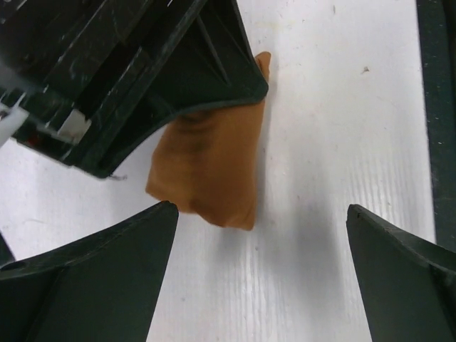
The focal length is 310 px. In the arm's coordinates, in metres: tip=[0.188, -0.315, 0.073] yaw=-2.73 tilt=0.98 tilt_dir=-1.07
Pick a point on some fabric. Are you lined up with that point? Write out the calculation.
Fabric: pixel (201, 176)
Going straight down, the gripper lands at: (276, 207)
Error right in the picture ≈ -0.036 m
Error up in the picture ≈ 0.017 m
Picture right, in the arm's axes = (cos(yaw), sin(yaw)) = (cos(-2.73), sin(-2.73)) = (-0.916, -0.400)
Picture up, in the arm's axes = (-sin(yaw), cos(yaw)) = (0.400, -0.916)
Move = error right × picture right + error up × picture up = -0.036 × (-0.916, -0.400) + 0.017 × (0.400, -0.916) = (0.040, -0.001) m
Goal = tip + move = (0.188, -0.315) + (0.040, -0.001) = (0.228, -0.316) m
Distance to move = √(0.040² + (-0.001)²) = 0.040 m
Lined up (within 0.02 m)? 0.040 ≥ 0.02, so no
